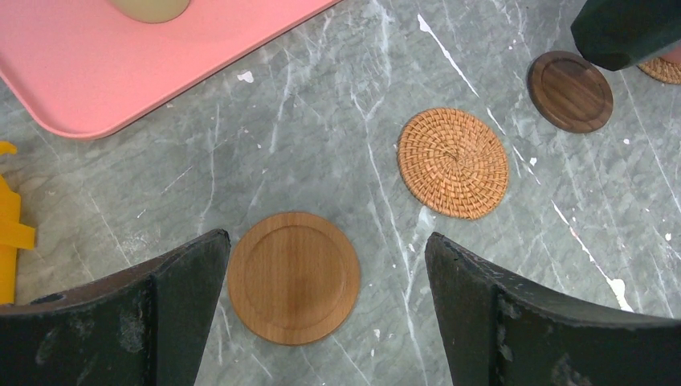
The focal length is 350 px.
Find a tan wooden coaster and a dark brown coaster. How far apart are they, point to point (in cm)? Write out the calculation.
Tan wooden coaster: at (293, 277), depth ≈ 23.8 cm
Dark brown coaster: at (570, 91), depth ≈ 33.4 cm
Offset in the image plane ≈ 30.1 cm
Depth offset = 33.4 - 23.8 = 9.6 cm
Straight-line distance = √(offset in the image plane² + depth offset²) = √(30.1² + 9.6²) = 31.6 cm
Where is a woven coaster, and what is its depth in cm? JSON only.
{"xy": [454, 163], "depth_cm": 28.9}
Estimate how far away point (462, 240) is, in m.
0.275
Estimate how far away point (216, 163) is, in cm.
25.8
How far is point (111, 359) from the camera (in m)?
0.074
